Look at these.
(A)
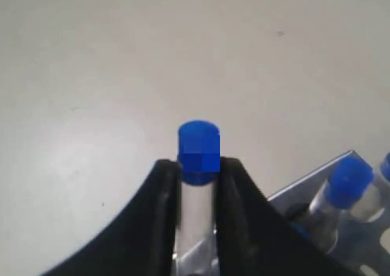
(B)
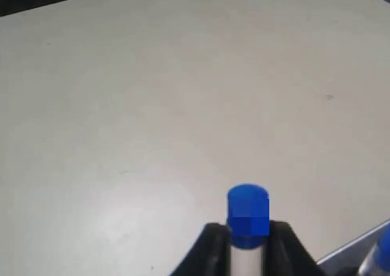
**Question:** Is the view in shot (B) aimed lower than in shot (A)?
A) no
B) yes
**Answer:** A) no

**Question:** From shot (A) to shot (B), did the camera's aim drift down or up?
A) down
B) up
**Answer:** B) up

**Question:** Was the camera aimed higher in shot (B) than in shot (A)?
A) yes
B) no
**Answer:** A) yes

